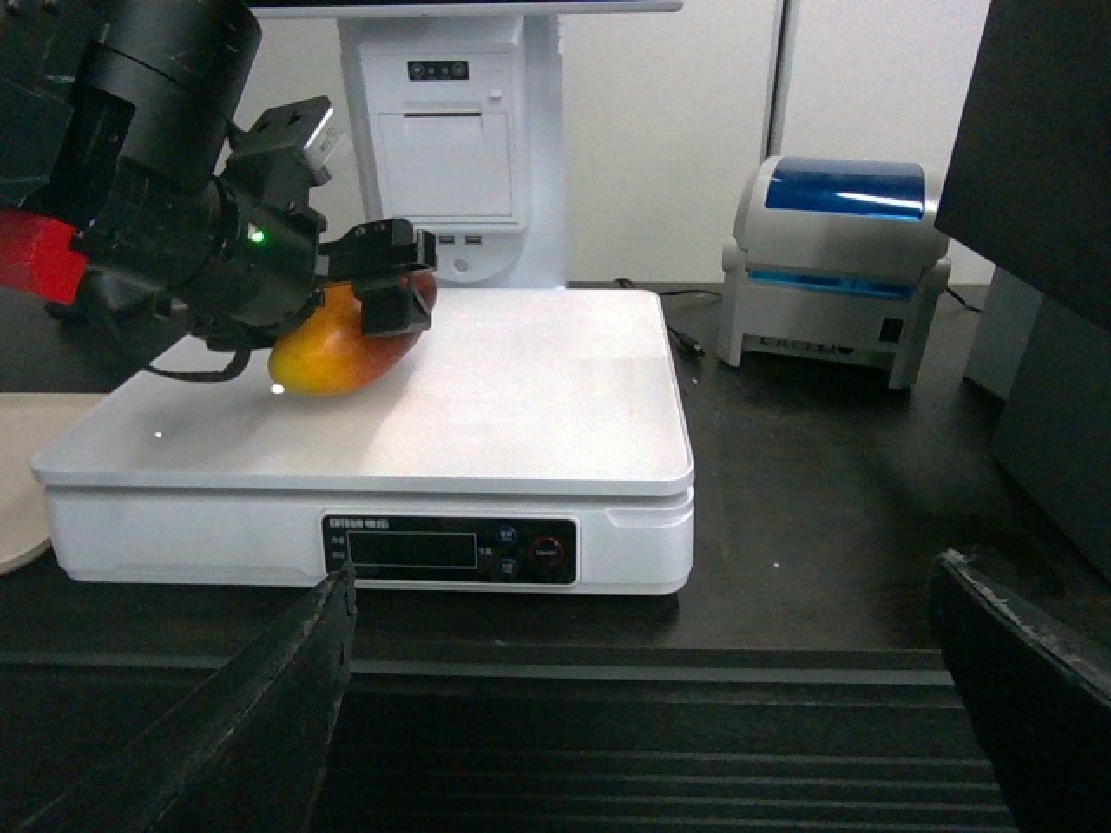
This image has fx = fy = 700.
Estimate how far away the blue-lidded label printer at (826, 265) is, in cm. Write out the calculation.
True size ≈ 18.2 cm
Edge pixels: (724, 250), (946, 283)
Size in pixels = √((946 - 724)² + (283 - 250)²) = 224 px
Depth = focal length · true size / size in pixels = 700 · 18.2 / 224 = 56.9 cm
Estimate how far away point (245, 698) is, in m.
0.074
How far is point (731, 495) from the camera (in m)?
0.491
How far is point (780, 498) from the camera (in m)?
0.487
